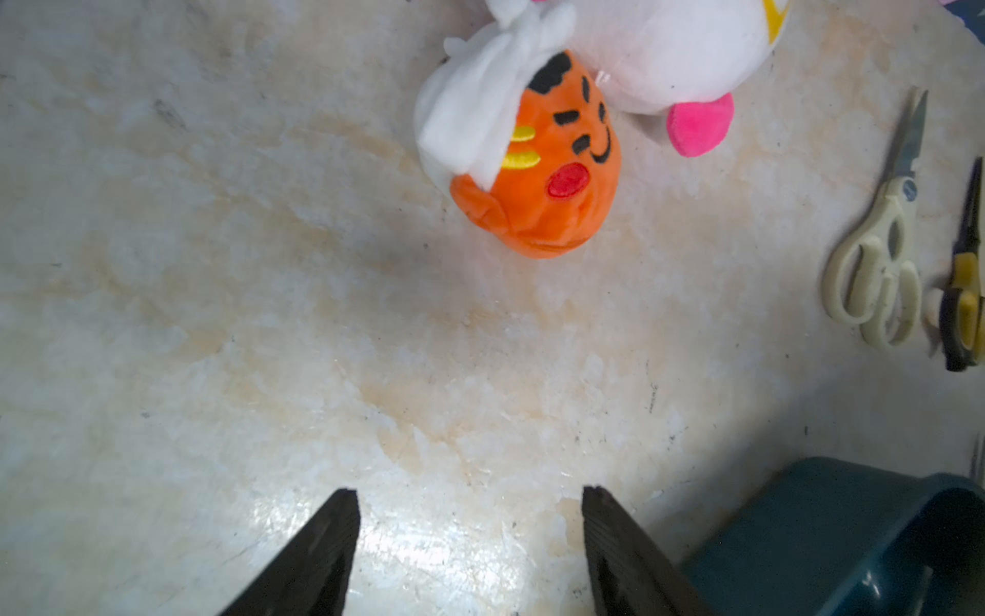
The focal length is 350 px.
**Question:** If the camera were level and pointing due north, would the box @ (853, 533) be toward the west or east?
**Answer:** East.

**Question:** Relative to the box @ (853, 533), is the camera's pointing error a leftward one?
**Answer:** Yes.

